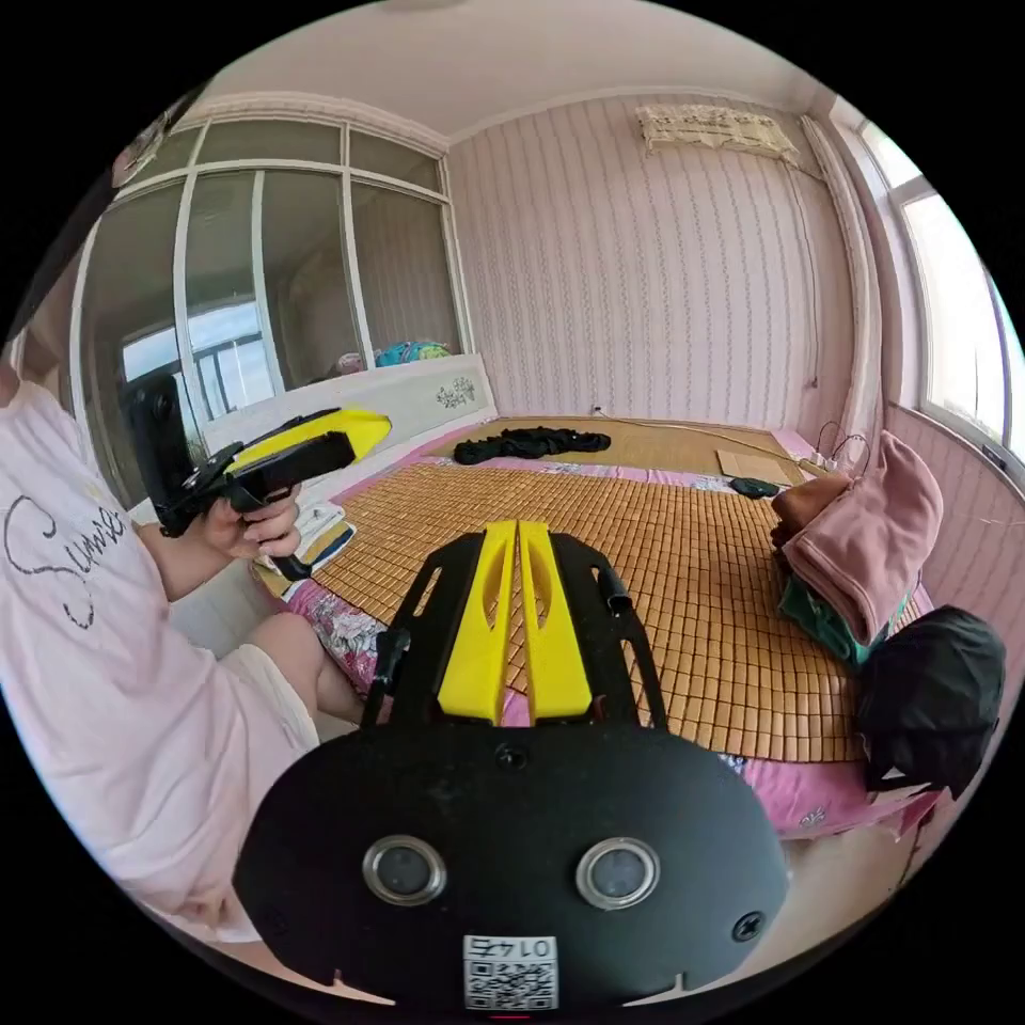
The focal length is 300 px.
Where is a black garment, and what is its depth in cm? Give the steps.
Pixel: (529, 443)
Endpoints: (455, 450), (605, 435)
Span in the image = √((605 − 455)² + (450 − 435)²) = 151 px
Real span ≈ 75.6 cm
Distance from the camera = focal length × real span ÷ span in the image = 300 × 75.6 ÷ 151 = 150.2 cm
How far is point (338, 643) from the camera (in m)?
0.57
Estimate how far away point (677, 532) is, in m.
0.72
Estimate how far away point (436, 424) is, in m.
1.80
